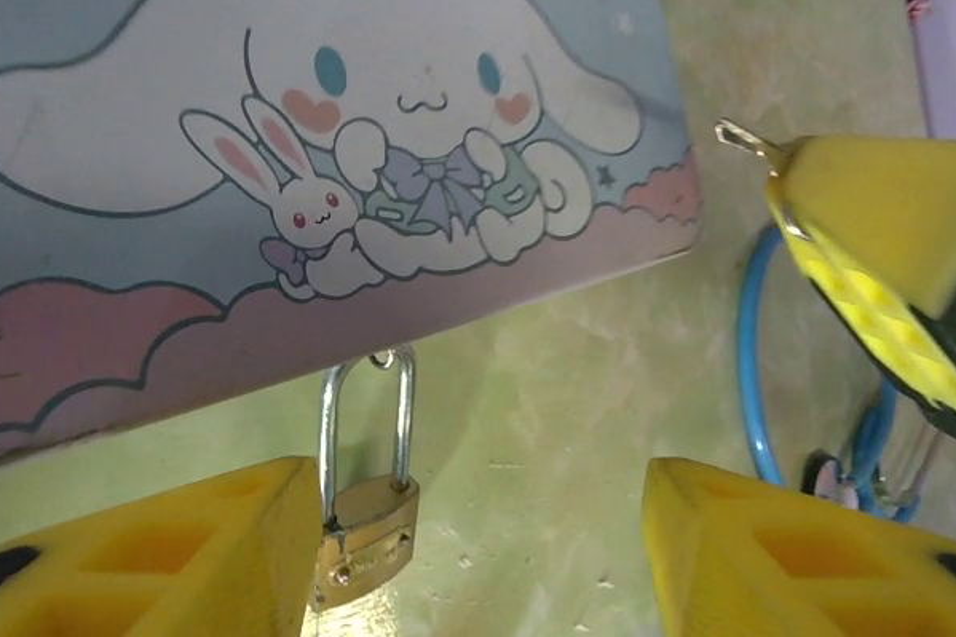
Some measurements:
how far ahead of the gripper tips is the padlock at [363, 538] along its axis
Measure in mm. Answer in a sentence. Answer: The axial distance from the jaws to the padlock at [363, 538] is 29 mm.
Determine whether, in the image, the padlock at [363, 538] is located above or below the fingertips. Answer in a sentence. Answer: The padlock at [363, 538] appears below the fingertips in the image.
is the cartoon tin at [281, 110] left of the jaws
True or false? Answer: True
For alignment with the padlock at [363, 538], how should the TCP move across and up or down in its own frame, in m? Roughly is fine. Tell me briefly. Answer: You'd move 0.03 m left and 0.06 m down.
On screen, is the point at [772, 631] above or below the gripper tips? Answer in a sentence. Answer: In the image, the point at [772, 631] is below the gripper tips.
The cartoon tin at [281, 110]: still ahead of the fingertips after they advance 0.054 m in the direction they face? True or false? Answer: False
